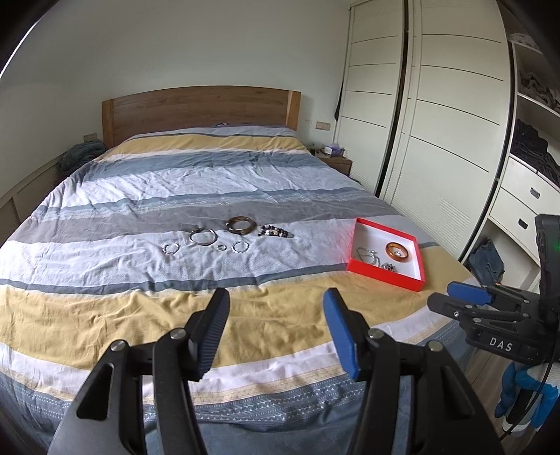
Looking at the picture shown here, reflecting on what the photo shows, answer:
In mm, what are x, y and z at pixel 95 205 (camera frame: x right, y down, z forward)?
(-691, -115, 595)

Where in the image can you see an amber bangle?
(398, 250)

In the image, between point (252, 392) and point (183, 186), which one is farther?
point (183, 186)

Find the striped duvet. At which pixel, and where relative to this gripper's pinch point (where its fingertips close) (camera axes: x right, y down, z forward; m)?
(174,209), offset (-0.320, -0.116, 0.488)

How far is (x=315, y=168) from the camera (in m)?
1.164

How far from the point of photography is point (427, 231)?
121.5 cm

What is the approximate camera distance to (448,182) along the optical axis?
998mm

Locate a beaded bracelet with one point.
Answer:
(275,231)

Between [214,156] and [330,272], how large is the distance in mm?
1009

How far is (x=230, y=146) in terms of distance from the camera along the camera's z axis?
1.384 m

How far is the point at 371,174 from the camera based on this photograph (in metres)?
1.697

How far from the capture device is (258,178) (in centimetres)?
92.7

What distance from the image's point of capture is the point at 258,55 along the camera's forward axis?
4.698ft

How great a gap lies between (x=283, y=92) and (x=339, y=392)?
209.8cm

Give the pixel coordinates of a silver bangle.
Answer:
(203,236)

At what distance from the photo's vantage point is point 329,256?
1.679 ft

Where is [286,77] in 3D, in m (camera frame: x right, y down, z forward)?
(0.089, -1.493, 1.624)

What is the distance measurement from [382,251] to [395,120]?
1387 millimetres

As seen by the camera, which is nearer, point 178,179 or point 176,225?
point 176,225

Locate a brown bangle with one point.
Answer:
(240, 224)

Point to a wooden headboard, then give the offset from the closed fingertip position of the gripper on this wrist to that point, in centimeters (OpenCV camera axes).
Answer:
(199,112), offset (-66.6, -109.5, 141.0)

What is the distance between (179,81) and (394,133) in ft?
6.031
